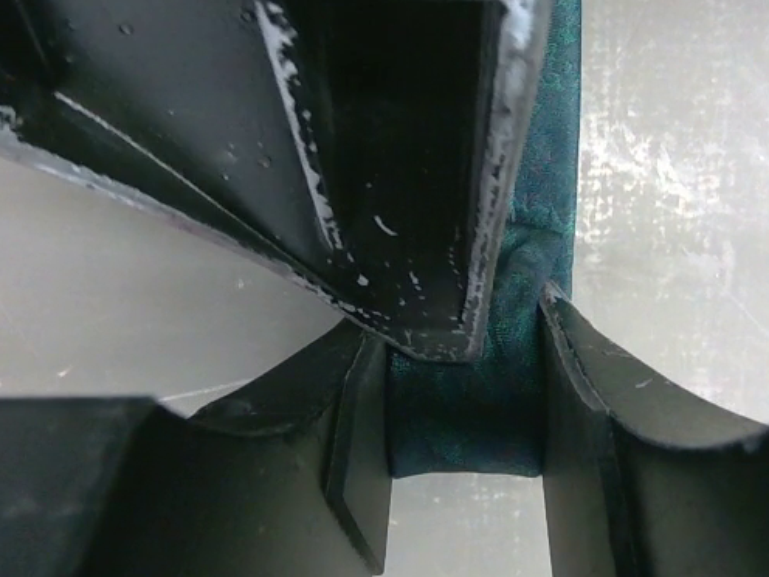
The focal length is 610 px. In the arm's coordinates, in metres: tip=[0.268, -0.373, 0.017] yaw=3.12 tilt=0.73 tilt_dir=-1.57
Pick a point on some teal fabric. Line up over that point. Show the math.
Teal fabric: pixel (458, 418)
Where the gripper would land: (467, 296)
Offset right in the picture ≈ -0.001 m
Offset up in the picture ≈ -0.018 m
Picture right, in the arm's axes = (cos(yaw), sin(yaw)) = (cos(3.12), sin(3.12)) = (-1.000, 0.022)
Picture up, in the arm's axes = (-sin(yaw), cos(yaw)) = (-0.022, -1.000)
Move = offset right × picture right + offset up × picture up = -0.001 × (-1.000, 0.022) + (-0.018) × (-0.022, -1.000) = (0.001, 0.018) m
New position = tip + move = (0.268, -0.373) + (0.001, 0.018) = (0.269, -0.355) m
Distance to move = √(0.001² + 0.018²) = 0.018 m
Lined up before the move (within 0.02 m)? 0.018 < 0.02, so yes
